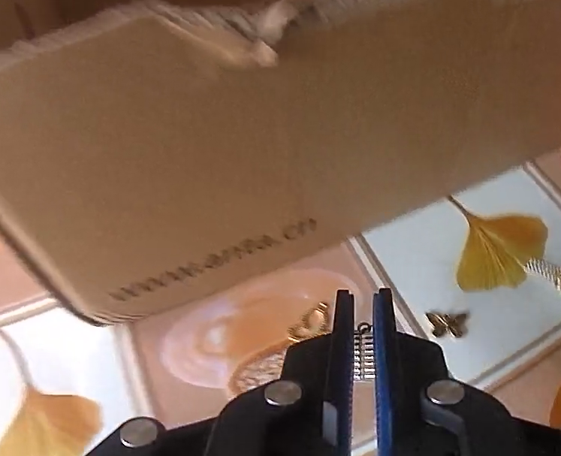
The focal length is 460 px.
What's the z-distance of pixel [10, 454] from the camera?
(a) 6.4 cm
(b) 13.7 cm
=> b
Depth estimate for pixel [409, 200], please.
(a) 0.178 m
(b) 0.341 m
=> a
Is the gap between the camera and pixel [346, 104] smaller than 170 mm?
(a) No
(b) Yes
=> b
